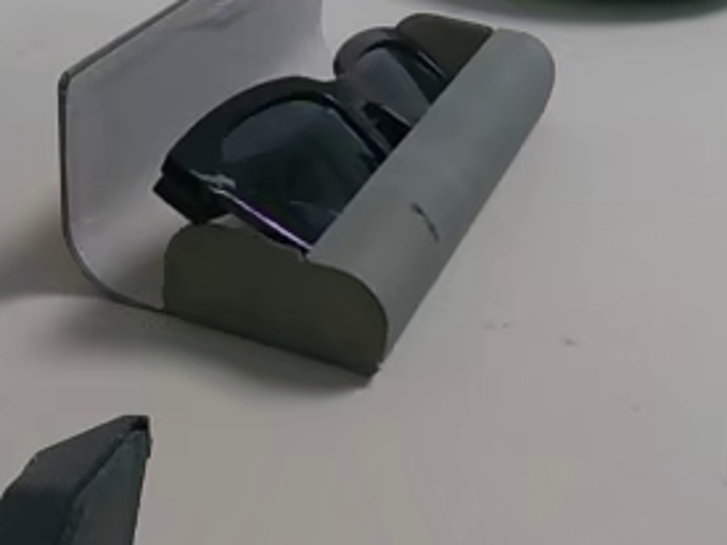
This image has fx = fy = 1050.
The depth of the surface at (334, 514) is 20.6 cm.
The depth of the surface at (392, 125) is 29.1 cm.
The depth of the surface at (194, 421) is 22.6 cm.
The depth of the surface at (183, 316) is 25.6 cm.
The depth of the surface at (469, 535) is 20.4 cm.
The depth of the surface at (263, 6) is 32.0 cm.
